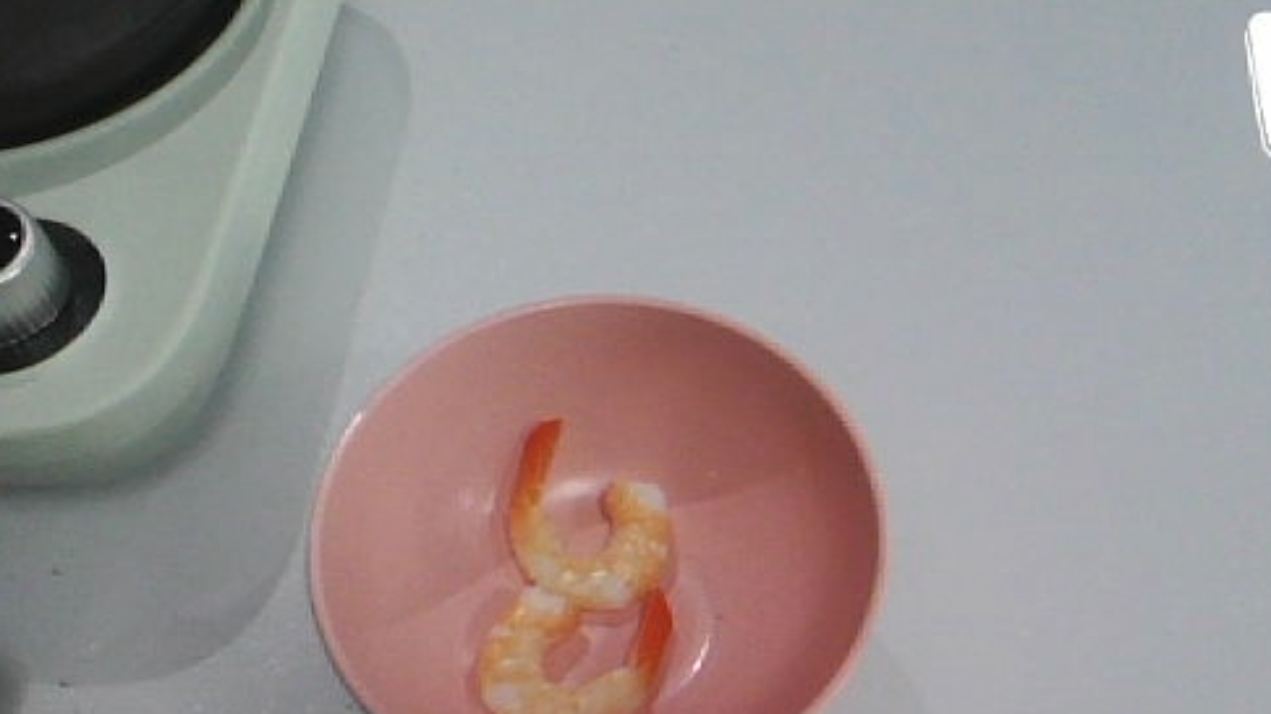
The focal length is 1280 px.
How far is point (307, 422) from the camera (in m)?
0.39
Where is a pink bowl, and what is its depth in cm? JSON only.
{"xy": [670, 396], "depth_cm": 34.7}
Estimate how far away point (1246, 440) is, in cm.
38.3
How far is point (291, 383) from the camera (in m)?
0.40
